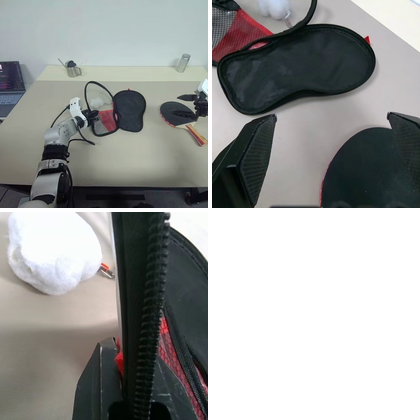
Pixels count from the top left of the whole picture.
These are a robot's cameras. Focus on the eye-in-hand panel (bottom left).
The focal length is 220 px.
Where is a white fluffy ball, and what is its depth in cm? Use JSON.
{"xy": [52, 257], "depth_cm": 14.1}
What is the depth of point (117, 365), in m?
0.072
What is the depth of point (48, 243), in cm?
14.0
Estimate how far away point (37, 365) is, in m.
0.130
